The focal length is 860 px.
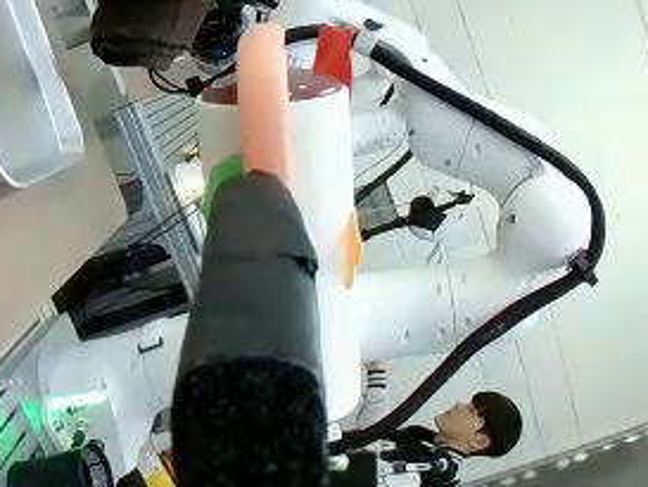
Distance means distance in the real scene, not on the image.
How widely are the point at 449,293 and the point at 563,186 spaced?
185 millimetres

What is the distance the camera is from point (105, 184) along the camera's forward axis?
1149 millimetres

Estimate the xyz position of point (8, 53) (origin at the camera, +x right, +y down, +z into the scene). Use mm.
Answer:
(-364, -223, 939)

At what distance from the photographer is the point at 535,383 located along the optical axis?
4258 mm

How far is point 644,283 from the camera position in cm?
409.8

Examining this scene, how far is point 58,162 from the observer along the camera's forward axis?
0.946 metres

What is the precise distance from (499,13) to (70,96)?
3025 millimetres

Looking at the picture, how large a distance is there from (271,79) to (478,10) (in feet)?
12.371

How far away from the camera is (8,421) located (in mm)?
952

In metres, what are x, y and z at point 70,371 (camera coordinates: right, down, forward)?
(-0.323, 0.166, 1.063)

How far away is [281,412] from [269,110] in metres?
0.087

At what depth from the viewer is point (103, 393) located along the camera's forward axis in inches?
41.06

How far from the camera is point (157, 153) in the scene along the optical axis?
7.227 feet

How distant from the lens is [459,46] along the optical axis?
12.411ft

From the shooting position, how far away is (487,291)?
3.278ft

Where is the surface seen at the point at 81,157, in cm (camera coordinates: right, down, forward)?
(-29.3, -10.5, 101.6)
